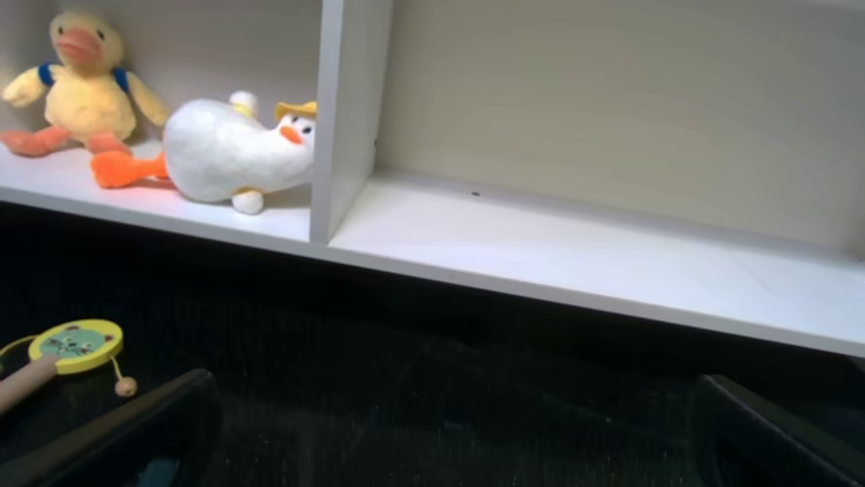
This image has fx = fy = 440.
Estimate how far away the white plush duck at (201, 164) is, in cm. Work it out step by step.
Physical size ≈ 7.4 cm
Opposite edges: (197, 200), (211, 100)
Size in pixels = √((211 − 197)² + (200 − 100)²) = 101 px
Distance = focal length × physical size / size in pixels = 440 × 7.4 / 101 = 32.2 cm
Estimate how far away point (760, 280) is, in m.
0.391
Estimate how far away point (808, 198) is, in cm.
48.7
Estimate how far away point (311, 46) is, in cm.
41.5
